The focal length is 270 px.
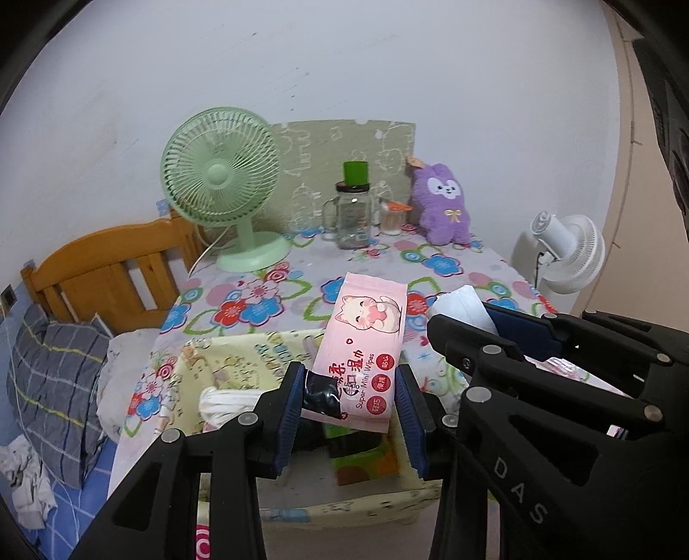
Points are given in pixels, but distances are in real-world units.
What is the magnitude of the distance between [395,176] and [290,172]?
266 mm

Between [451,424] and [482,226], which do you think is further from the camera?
[482,226]

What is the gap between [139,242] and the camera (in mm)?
544

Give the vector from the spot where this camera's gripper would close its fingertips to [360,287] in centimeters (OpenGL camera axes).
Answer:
(0.8, 4.3, -2.3)

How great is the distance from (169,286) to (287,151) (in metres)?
0.499

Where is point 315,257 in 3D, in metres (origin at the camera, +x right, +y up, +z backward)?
(-0.066, 0.092, -0.546)

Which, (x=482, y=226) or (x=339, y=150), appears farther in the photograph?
(x=482, y=226)

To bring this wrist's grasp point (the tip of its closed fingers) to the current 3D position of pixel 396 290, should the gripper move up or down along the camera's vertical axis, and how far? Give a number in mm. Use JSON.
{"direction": "up", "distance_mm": 41}

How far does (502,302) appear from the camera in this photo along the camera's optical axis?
409 mm

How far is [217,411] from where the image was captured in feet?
0.579

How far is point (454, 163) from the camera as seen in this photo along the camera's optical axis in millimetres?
617

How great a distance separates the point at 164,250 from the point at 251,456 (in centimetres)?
74.3

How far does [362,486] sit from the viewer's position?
194 millimetres

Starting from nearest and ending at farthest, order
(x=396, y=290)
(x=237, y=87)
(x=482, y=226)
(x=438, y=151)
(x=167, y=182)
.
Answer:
(x=396, y=290), (x=167, y=182), (x=237, y=87), (x=438, y=151), (x=482, y=226)

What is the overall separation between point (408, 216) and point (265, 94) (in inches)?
19.16

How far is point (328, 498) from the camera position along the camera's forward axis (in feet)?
0.604

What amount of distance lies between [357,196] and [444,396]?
40.6cm

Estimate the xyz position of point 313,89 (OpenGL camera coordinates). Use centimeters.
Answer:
(-7.6, 48.5, -46.0)

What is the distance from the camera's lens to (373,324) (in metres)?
0.136

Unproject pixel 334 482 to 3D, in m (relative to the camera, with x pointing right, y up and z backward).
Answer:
(-0.011, -0.161, -0.197)

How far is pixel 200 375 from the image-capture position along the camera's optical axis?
0.704 ft

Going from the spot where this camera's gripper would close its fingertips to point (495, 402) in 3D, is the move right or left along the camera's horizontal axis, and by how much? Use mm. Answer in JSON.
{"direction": "right", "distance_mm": 39}

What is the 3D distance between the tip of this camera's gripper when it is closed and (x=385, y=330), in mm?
29

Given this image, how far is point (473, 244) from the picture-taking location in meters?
0.604

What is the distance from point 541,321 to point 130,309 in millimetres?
973

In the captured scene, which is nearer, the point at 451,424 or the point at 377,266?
the point at 451,424

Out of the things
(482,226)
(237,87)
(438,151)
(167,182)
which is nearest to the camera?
(167,182)
